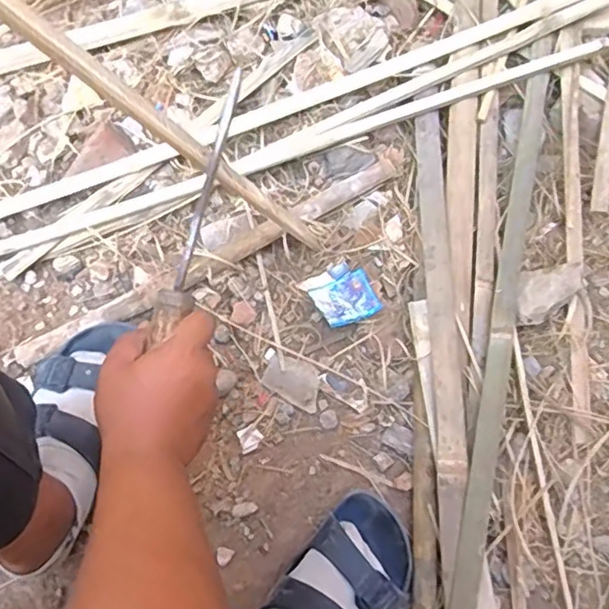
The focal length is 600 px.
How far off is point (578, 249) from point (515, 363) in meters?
0.155

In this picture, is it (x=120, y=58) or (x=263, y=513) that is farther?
(x=120, y=58)

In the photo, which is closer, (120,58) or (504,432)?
(504,432)

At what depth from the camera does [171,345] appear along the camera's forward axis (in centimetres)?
44.8

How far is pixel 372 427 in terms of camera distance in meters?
0.678

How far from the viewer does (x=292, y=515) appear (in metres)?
0.658

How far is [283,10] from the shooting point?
81.3cm

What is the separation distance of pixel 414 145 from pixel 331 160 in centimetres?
10.4

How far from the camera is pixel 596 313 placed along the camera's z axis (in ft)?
2.310

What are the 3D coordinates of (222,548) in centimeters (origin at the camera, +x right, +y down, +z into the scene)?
(-8.8, 26.4, 64.3)

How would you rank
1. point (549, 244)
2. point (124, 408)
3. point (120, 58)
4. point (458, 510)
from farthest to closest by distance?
point (120, 58)
point (549, 244)
point (458, 510)
point (124, 408)

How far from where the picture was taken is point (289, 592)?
1.845ft

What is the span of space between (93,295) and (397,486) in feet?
1.398

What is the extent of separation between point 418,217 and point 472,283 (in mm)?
101

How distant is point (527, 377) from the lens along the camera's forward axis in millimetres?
682

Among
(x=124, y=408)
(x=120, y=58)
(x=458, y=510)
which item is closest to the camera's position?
(x=124, y=408)

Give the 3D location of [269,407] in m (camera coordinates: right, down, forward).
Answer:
(-0.040, 0.119, 0.690)

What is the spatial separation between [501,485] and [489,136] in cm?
41.0

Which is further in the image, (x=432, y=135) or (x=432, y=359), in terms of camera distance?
(x=432, y=135)

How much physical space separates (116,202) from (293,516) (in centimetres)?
43.6

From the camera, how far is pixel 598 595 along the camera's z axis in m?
0.609

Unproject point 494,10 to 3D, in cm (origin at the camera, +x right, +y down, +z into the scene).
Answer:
(24.8, -38.4, 77.7)

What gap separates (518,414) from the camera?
0.651 metres
